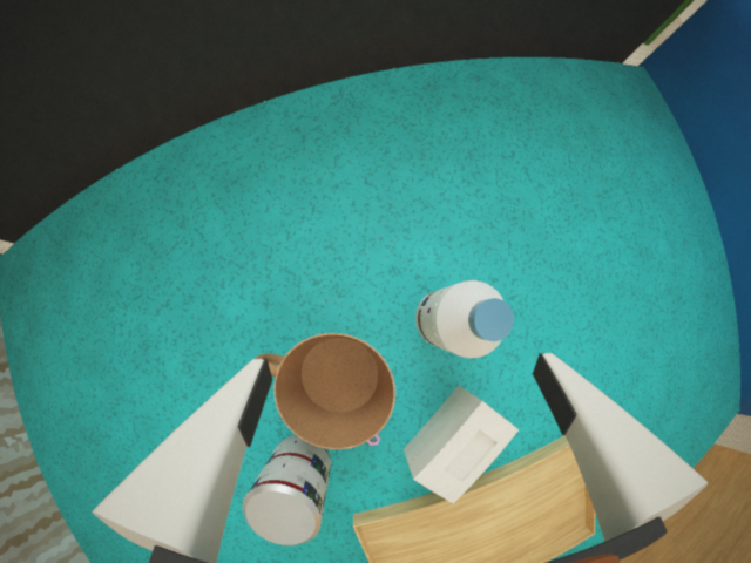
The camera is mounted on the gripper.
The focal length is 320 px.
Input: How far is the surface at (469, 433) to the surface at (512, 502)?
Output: around 0.19m
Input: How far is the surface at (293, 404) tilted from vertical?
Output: around 6 deg
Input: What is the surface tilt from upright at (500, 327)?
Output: around 90 deg
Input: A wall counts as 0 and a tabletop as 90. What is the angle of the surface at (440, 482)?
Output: around 90 deg
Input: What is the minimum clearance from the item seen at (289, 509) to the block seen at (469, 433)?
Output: around 0.08m
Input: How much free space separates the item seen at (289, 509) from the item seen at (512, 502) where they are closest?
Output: around 0.06m
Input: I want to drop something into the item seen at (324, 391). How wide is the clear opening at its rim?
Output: around 0.10m
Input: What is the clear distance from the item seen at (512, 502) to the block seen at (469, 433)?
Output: around 0.03m
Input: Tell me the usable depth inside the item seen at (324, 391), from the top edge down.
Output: around 0.08m
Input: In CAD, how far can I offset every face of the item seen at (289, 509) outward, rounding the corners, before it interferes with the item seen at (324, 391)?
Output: around 0.03m
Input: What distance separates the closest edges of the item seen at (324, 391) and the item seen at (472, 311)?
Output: around 0.05m
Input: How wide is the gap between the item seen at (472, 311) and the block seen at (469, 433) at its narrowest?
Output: around 0.05m
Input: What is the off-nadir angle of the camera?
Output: around 7 deg
